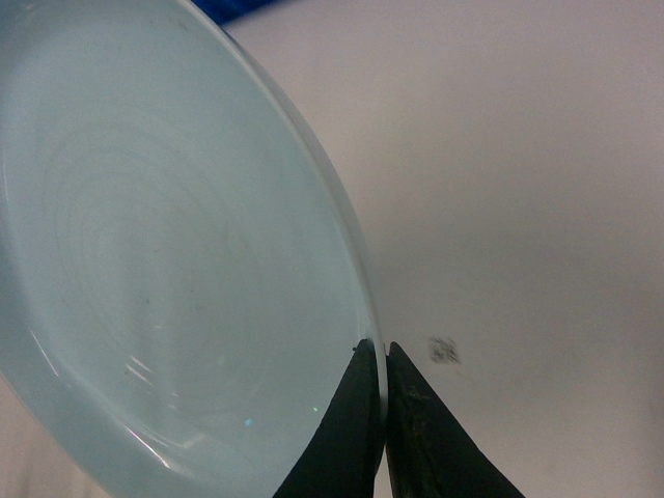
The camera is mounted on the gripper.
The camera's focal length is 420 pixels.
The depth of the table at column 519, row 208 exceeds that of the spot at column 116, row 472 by 6.2 centimeters.
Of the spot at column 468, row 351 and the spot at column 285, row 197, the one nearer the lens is the spot at column 285, row 197.
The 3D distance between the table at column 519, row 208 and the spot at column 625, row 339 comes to 8.3 centimeters.
